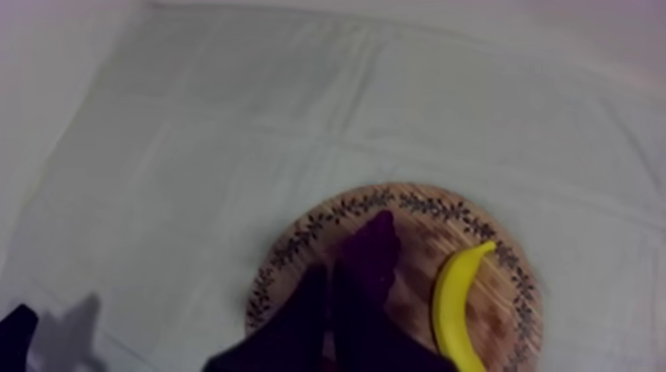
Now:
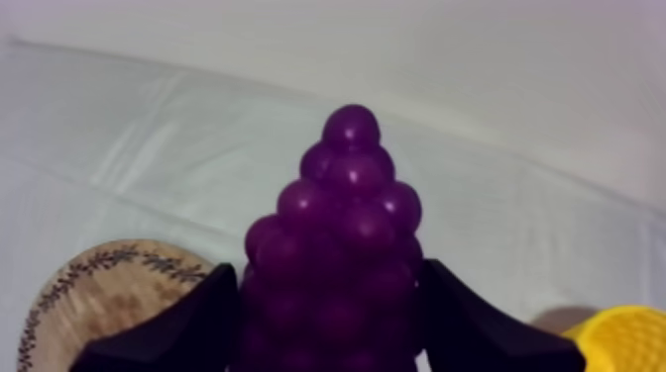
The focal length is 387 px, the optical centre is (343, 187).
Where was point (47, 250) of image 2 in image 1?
[264, 204]
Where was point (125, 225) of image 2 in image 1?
[365, 170]
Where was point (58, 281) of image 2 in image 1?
[292, 235]
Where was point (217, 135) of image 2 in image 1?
[443, 80]
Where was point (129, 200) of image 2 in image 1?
[363, 145]
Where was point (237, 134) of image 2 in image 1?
[463, 79]
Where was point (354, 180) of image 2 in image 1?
out of view
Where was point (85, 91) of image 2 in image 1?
[269, 39]
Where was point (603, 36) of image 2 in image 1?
out of view
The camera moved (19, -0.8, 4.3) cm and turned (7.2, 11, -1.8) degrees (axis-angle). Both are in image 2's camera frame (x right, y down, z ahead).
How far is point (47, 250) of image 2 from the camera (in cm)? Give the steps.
Match in image 1: (264, 204)
Lens distortion: too large to triangulate
Depth by eye ≈ 36.6 cm
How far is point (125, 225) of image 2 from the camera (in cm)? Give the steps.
Match in image 1: (365, 170)
Lens distortion: too large to triangulate
Depth by eye ≈ 38.8 cm
